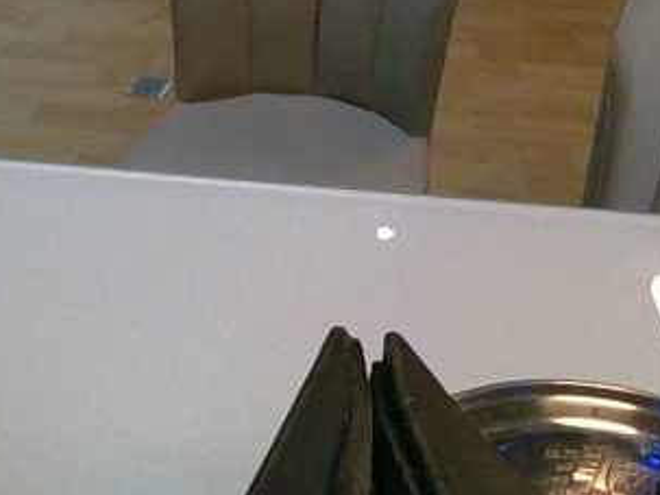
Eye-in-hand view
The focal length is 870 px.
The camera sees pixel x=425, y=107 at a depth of 55.1 in.
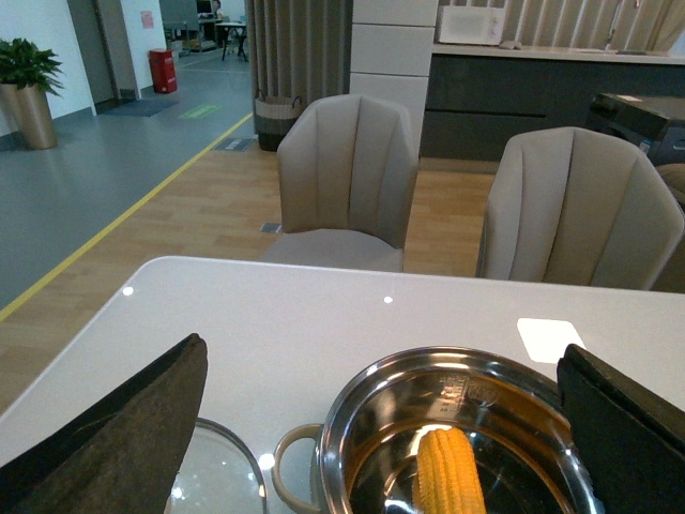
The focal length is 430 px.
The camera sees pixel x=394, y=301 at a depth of 28.4 in.
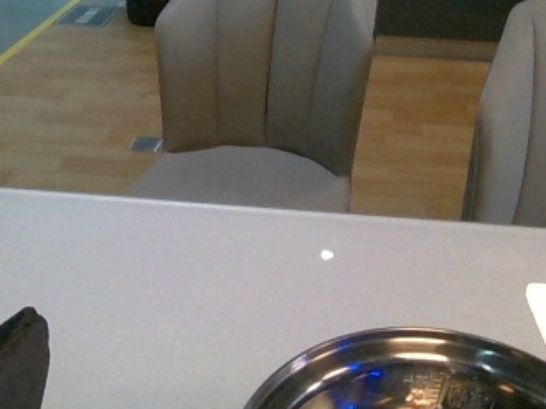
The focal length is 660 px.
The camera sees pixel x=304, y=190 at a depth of 55.7 in.
